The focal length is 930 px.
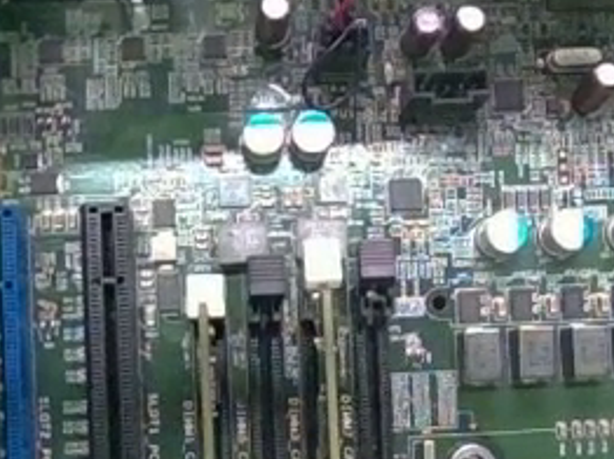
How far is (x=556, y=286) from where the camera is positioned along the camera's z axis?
184 millimetres

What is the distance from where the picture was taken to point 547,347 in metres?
0.18

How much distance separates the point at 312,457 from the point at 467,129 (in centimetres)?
7.1

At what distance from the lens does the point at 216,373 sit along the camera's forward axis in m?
0.17

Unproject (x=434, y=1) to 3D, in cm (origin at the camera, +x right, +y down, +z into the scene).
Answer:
(2.5, -4.5, 19.1)

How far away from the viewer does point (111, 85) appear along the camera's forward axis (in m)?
0.18

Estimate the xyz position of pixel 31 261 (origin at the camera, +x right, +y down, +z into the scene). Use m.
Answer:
(-0.053, 0.006, 0.177)

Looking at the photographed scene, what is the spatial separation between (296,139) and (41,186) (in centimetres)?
5.0

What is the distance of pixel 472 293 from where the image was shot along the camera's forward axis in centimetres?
18.2

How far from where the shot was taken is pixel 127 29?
0.19 meters

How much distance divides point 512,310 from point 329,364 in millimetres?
41

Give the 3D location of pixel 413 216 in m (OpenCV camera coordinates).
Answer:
(0.021, -0.002, 0.184)

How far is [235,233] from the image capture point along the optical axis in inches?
6.89

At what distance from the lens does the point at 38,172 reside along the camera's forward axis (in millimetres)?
180

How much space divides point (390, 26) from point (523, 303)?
61 millimetres

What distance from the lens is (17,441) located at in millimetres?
164

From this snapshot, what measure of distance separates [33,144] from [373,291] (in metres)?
0.07
